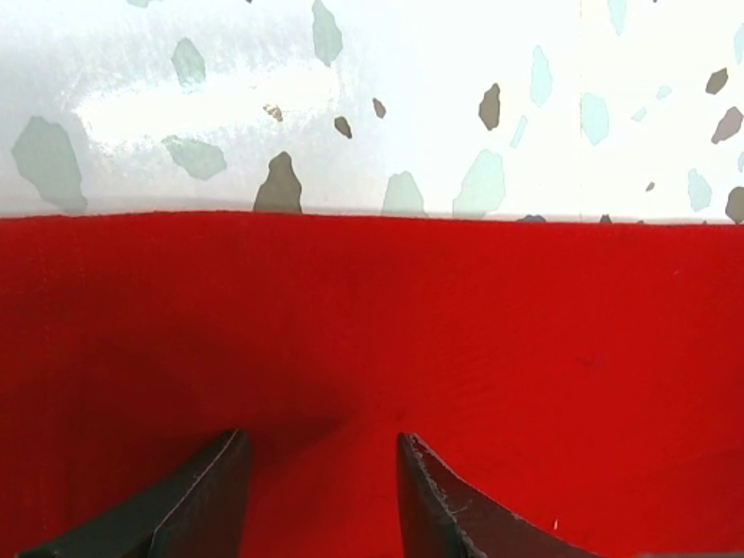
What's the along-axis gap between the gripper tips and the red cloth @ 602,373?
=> Approx. 56 mm.
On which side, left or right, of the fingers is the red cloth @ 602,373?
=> Right, judging by the image.
